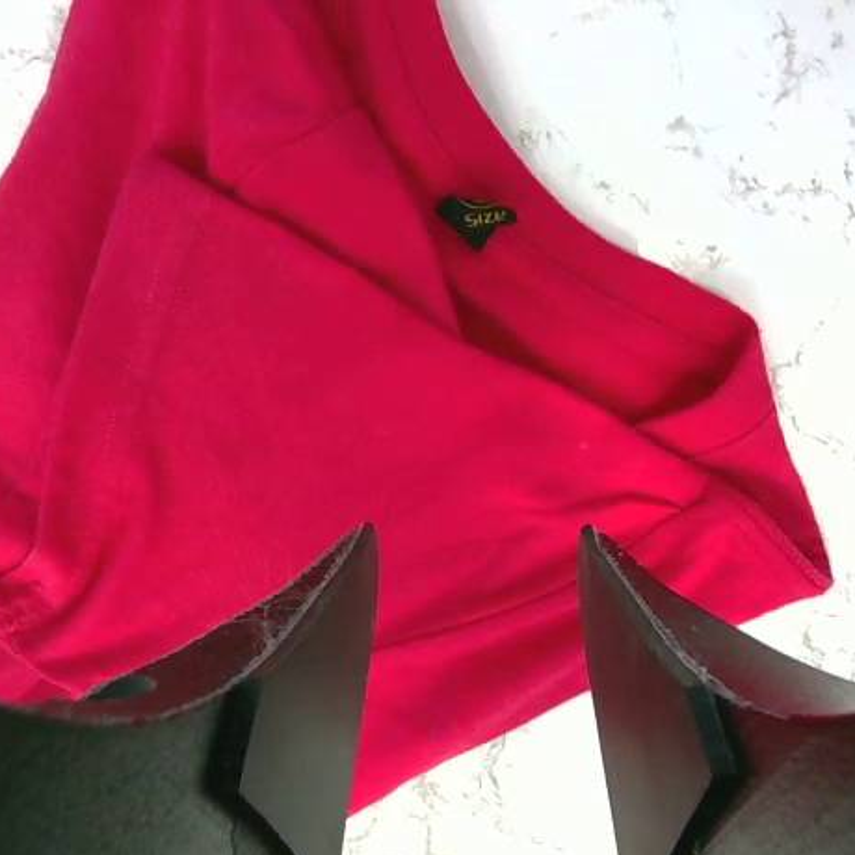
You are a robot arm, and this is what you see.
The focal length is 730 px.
Input: From the wrist camera view, is the red cloth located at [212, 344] on the gripper's left side? (yes/no)
Output: Yes.
Input: what's the forward distance to the red cloth from the fingertips along the approach axis
Roughly is fine. Write numbers in words.
Output: Eight centimetres.
Input: Is the black neck label positioned less than 20 centimetres from the arm's fingertips? (yes/no)
Output: Yes.
